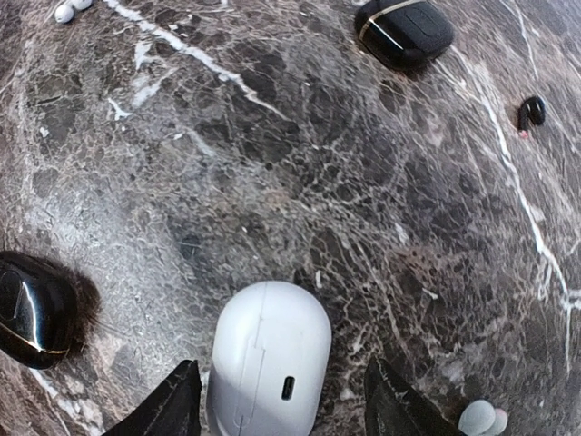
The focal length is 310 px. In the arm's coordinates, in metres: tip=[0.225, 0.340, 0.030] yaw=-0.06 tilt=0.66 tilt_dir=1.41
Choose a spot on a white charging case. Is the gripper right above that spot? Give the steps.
White charging case: pixel (270, 337)
Going straight down, the gripper lands at: (282, 376)
Error right in the image ≈ -0.004 m
Error up in the image ≈ 0.014 m
Image right, in the arm's axes = (cos(yaw), sin(yaw)) = (cos(-0.06), sin(-0.06)) = (0.998, -0.060)
Image up, in the arm's axes = (-sin(yaw), cos(yaw)) = (0.060, 0.998)
Move = error right × image right + error up × image up = -0.004 × (0.998, -0.060) + 0.014 × (0.060, 0.998) = (-0.003, 0.014) m
Target = tip + move = (0.225, 0.340) + (-0.003, 0.014) = (0.222, 0.354) m
Distance to move = √((-0.003)² + 0.014²) = 0.014 m
Lined up (within 0.02 m)? 0.014 < 0.02, so yes
